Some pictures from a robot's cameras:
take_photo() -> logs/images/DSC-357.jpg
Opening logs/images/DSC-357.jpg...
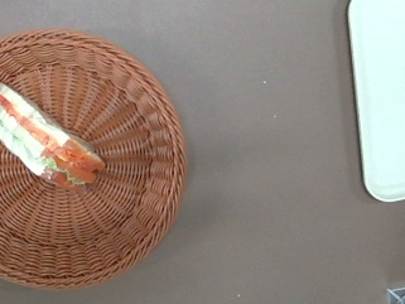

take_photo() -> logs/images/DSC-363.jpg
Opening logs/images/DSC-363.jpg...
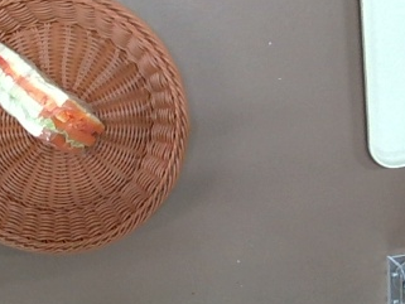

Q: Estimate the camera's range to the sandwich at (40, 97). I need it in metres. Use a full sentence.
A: The sandwich at (40, 97) has a depth from the camera of 0.442 m.
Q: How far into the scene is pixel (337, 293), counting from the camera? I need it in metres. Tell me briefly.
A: Pixel (337, 293) appears at a camera distance of 0.677 m.
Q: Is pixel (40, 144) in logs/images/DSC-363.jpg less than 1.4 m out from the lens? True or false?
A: true
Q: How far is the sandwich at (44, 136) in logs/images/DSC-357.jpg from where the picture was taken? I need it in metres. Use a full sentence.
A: From where the picture was taken, the sandwich at (44, 136) in logs/images/DSC-357.jpg is about 0.456 m away.
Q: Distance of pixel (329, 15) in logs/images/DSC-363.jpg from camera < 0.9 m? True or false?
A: true
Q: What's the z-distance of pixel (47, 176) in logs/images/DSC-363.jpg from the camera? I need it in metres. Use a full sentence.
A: Seen from the camera, pixel (47, 176) in logs/images/DSC-363.jpg lies at a depth of 0.563 m.
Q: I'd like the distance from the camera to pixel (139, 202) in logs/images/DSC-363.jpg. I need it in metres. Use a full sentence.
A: Pixel (139, 202) in logs/images/DSC-363.jpg appears at a camera distance of 0.554 m.
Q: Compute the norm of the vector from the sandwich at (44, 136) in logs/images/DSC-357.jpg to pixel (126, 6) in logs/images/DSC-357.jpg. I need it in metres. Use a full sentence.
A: Taking depth into account, the sandwich at (44, 136) in logs/images/DSC-357.jpg and pixel (126, 6) in logs/images/DSC-357.jpg are 0.194 m apart.
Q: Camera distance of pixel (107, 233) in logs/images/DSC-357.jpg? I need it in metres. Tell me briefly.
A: Pixel (107, 233) in logs/images/DSC-357.jpg is at a depth of 0.584 m.
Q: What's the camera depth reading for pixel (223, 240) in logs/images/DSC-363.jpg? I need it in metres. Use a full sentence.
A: Looking through the camera, pixel (223, 240) in logs/images/DSC-363.jpg is about 0.633 m away.
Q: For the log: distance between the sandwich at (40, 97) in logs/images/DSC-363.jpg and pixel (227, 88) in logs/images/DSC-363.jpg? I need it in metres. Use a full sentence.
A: The distance of the sandwich at (40, 97) in logs/images/DSC-363.jpg from pixel (227, 88) in logs/images/DSC-363.jpg is about 0.230 m.
